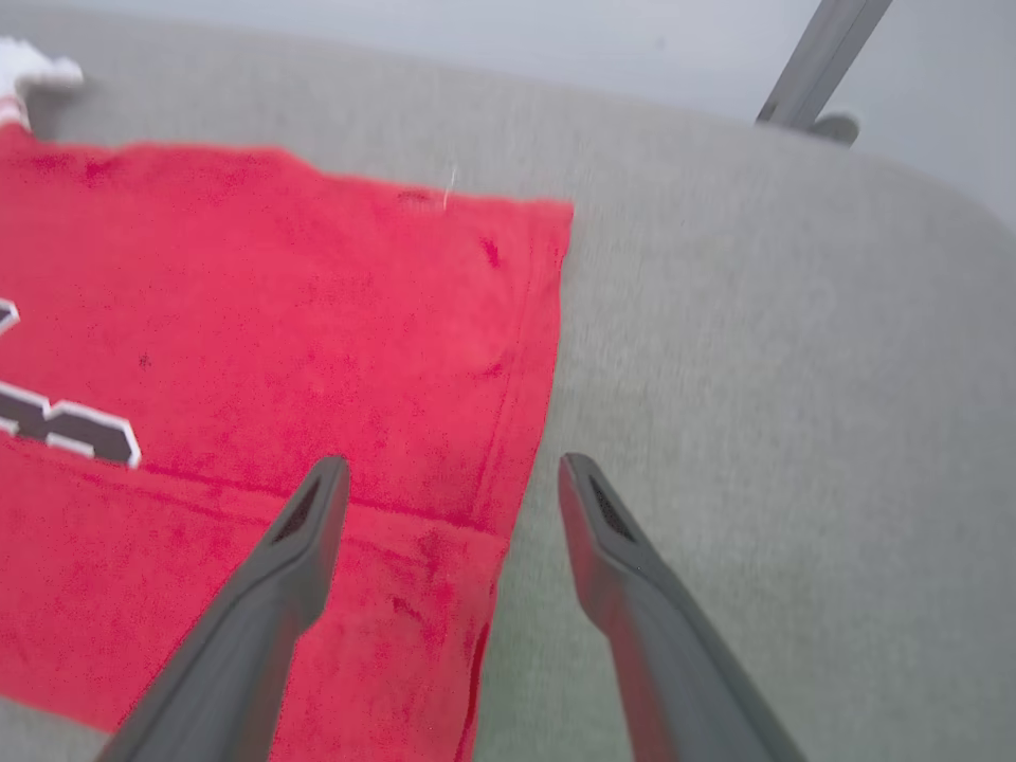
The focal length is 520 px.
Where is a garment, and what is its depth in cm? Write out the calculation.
Location: (204, 313)
Endpoints: (58, 712), (185, 147)
Size in pixels = sqrt((185 - 58)^2 + (712 - 147)^2) = 579 px
Actual size ≈ 25.1 cm
Depth = focal length * actual size / size in pixels = 520 * 25.1 / 579 = 22.5 cm
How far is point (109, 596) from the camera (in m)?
0.182
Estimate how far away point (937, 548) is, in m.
0.208
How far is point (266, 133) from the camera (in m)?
0.301
